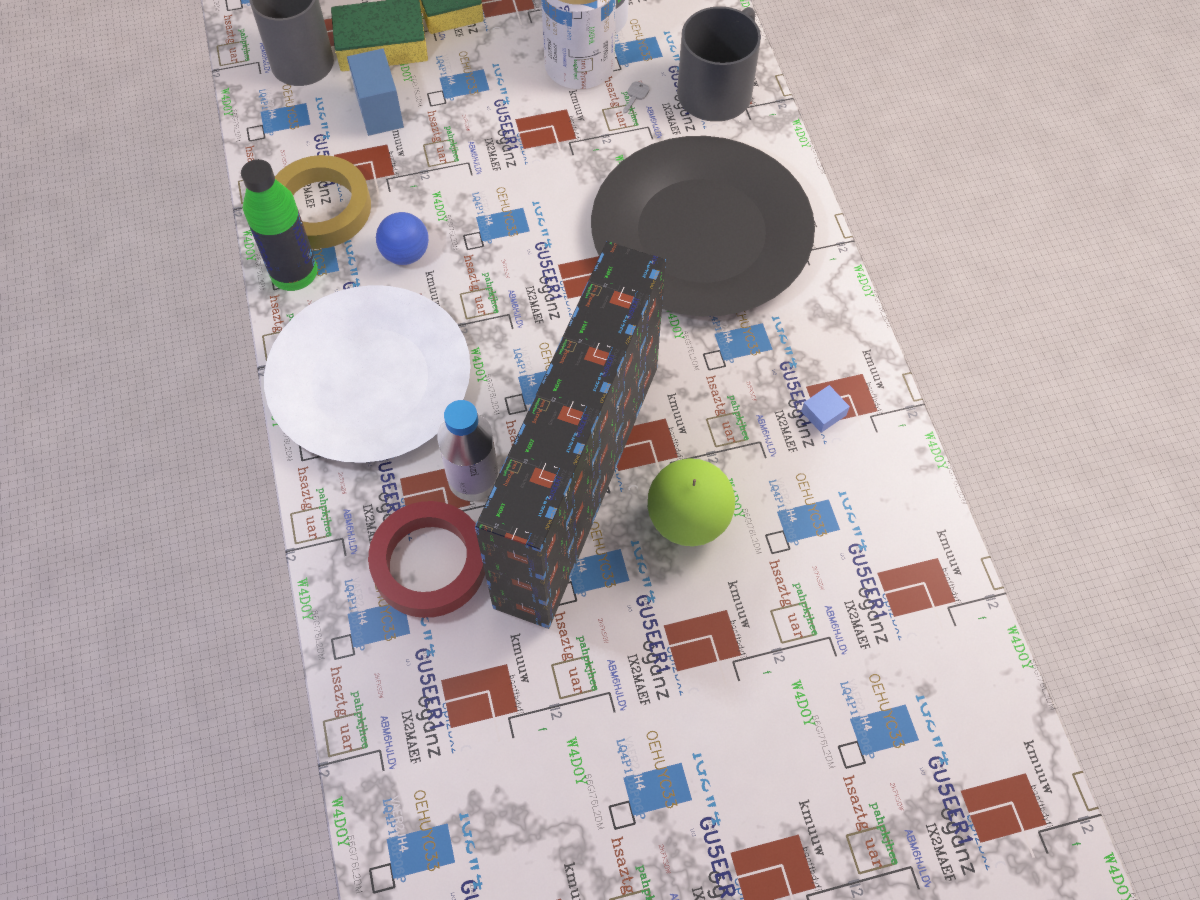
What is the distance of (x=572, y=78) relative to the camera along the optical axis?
145.0 centimetres

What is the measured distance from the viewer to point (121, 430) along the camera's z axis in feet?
6.606

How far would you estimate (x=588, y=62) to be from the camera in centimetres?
142.8

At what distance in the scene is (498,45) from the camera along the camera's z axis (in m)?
1.503

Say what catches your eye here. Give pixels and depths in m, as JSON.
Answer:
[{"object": "mug", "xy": [715, 81], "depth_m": 1.392}, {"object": "box", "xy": [573, 437], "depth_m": 1.042}]

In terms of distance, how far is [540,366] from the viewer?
1299 millimetres

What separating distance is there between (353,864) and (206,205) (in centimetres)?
147.6

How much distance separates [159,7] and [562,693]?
1884 mm

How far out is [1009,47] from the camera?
2.393 meters

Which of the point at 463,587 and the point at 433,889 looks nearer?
the point at 433,889

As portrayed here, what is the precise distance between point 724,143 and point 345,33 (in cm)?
46.2

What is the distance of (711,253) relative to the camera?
1359mm

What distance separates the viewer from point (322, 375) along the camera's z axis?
1289 millimetres

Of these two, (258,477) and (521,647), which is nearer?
(521,647)

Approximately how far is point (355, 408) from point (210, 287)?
3.257 ft

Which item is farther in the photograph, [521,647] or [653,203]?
[653,203]

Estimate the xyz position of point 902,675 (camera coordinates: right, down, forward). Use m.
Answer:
(0.278, 0.207, 1.148)

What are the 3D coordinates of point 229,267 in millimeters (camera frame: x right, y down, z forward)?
(-640, -315, 2159)
